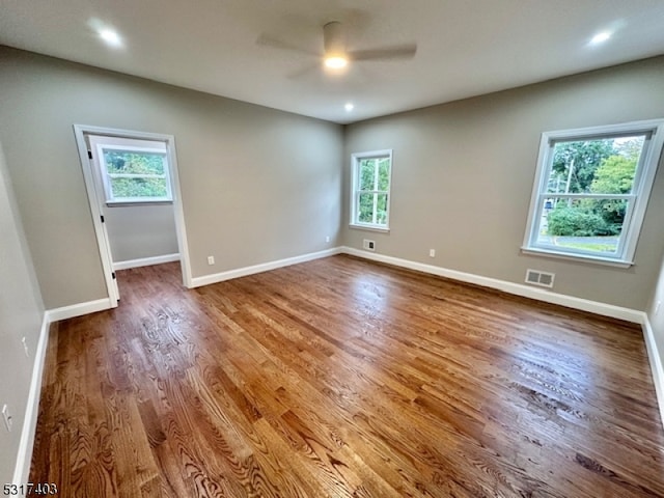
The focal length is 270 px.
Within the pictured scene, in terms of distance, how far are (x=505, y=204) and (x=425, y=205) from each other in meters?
1.14

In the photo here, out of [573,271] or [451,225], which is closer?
[573,271]

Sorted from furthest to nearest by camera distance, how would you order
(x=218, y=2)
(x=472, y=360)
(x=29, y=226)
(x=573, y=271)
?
(x=573, y=271), (x=29, y=226), (x=472, y=360), (x=218, y=2)

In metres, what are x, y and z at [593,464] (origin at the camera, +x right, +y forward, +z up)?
(1.37, 1.41, -1.12)

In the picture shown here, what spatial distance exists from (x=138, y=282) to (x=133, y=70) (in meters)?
2.85

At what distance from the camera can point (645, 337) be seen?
256cm

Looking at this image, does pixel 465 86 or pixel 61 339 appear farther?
pixel 465 86

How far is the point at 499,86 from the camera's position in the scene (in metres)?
3.32

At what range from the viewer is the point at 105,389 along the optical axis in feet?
6.31

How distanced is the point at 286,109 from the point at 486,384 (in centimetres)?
443

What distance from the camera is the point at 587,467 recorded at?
1395mm

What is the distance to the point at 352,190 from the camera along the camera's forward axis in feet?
18.2

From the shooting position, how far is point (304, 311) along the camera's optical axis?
314 centimetres

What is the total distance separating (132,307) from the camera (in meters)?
3.26

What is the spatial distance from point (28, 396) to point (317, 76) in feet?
11.8

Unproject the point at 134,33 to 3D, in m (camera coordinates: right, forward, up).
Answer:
(-1.61, 2.20, 1.75)

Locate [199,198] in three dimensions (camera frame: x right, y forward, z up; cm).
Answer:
(-185, 378, 70)

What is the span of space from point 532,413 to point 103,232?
169 inches

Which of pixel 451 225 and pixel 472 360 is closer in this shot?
pixel 472 360

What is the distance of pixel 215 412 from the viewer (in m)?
1.73

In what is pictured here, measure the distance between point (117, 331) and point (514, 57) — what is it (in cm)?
471

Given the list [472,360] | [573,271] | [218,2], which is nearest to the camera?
[218,2]

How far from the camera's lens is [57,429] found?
159 cm
